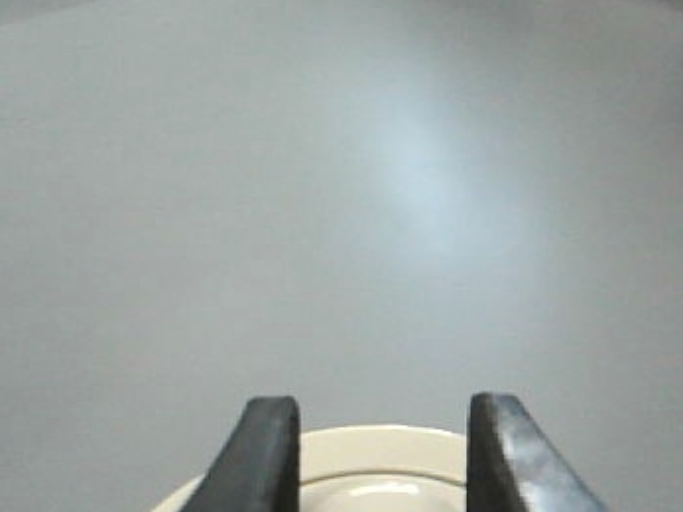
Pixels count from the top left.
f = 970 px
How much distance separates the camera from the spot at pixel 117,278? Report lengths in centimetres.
192.7cm.
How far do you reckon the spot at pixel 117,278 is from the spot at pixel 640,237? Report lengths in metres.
1.052m.
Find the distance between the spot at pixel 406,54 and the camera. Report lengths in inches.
111.8in.
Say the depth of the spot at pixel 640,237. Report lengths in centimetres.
196.4cm.
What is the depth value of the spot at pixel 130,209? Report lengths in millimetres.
2143mm.
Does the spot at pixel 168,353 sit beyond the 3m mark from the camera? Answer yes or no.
No.
